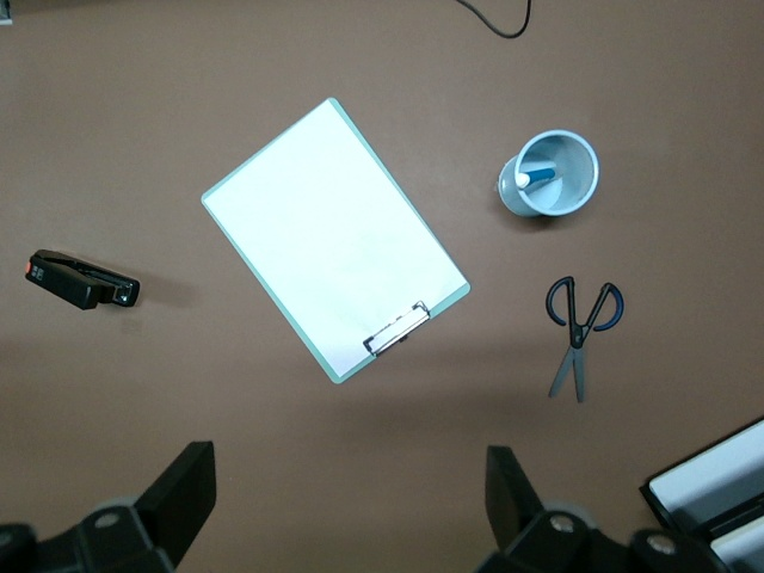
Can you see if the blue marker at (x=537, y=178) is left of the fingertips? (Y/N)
N.
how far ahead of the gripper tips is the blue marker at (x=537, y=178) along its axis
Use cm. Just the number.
36.7
